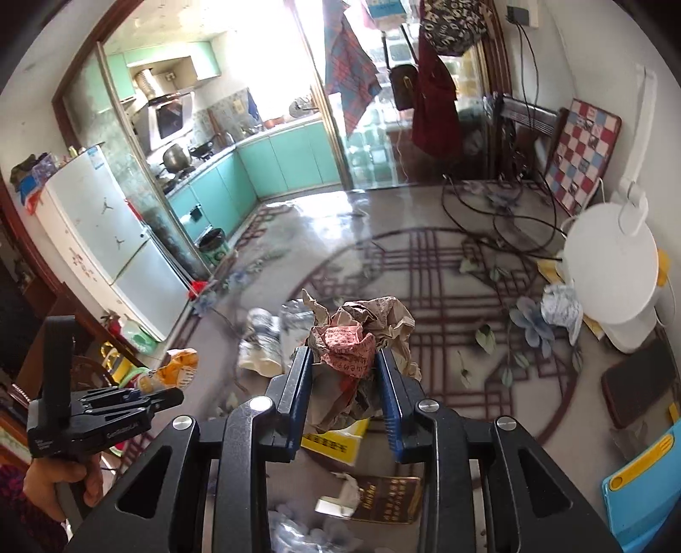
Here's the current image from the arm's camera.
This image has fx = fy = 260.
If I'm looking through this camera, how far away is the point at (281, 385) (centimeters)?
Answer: About 9.2 cm.
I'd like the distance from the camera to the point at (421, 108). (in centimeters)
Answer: 75.7 cm from the camera.
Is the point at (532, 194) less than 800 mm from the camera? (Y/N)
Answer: Y.
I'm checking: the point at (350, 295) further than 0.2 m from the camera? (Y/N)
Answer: Y.
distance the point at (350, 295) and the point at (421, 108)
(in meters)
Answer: That's roughly 0.800 m.
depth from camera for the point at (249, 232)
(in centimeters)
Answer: 64.0 cm.
